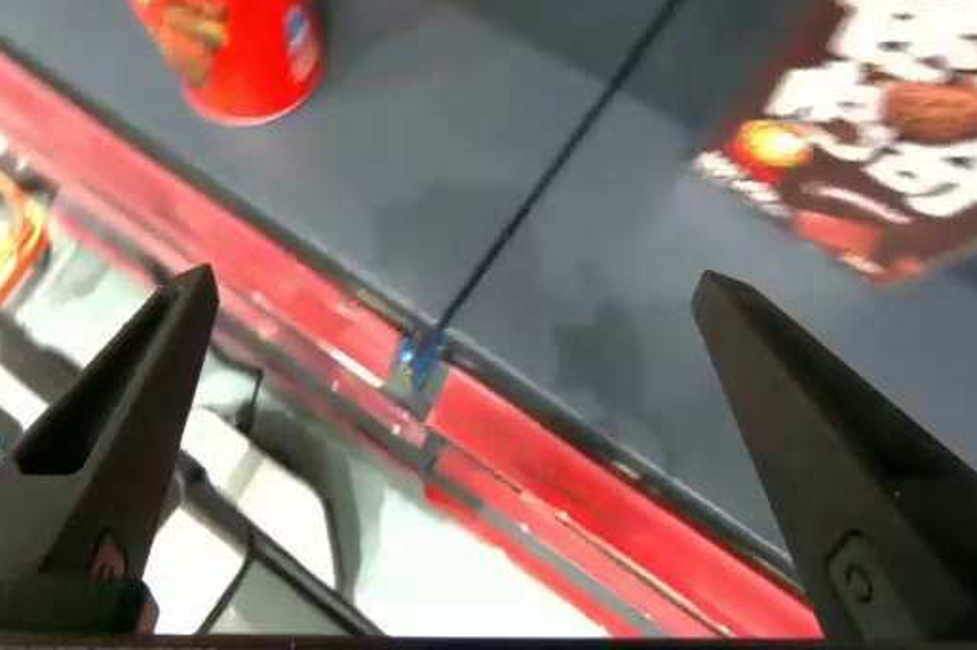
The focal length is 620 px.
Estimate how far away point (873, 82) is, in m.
0.189
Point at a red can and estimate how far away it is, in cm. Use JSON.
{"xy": [225, 14], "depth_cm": 22.1}
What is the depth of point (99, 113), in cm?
29.0
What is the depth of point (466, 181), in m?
0.268
